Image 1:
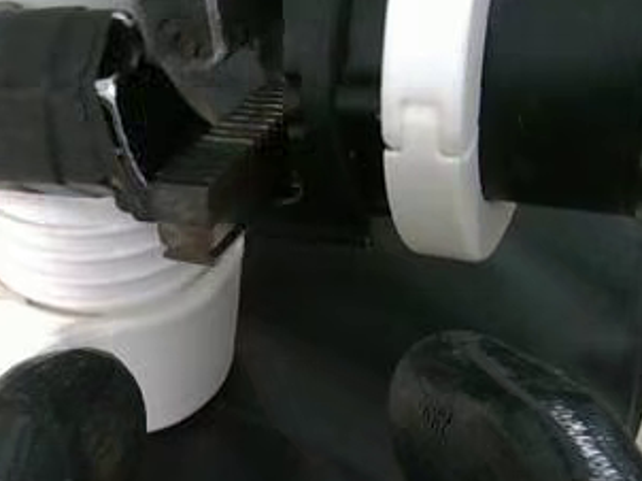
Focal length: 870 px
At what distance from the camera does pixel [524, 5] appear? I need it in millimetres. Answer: 103 mm.
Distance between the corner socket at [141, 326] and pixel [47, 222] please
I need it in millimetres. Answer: 28 mm.
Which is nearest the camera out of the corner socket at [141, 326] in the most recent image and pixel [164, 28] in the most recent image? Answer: Pixel [164, 28] in the most recent image.
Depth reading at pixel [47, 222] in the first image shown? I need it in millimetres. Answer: 135 mm.
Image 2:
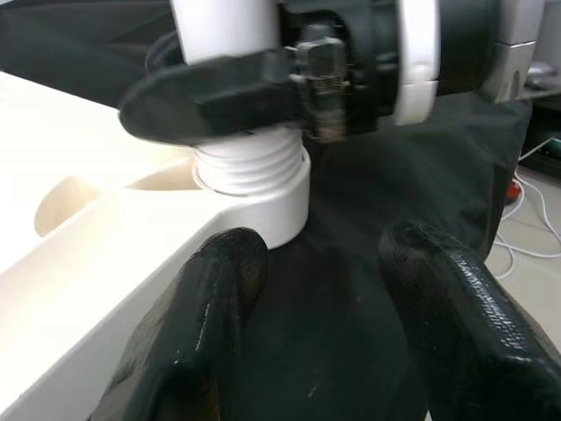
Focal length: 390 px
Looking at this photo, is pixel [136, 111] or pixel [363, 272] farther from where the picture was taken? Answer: Pixel [363, 272].
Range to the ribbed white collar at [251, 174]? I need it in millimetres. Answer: 147 mm.
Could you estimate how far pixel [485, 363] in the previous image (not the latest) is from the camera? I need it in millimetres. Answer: 91 mm.
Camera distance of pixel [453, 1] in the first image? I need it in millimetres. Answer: 101 mm.
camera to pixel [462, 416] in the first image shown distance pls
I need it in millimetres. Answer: 84 mm.
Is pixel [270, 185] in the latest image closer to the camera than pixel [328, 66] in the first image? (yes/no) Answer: No.
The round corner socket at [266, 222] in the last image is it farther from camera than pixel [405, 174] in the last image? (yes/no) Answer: No.
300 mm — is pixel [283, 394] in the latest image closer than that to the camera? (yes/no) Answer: Yes.
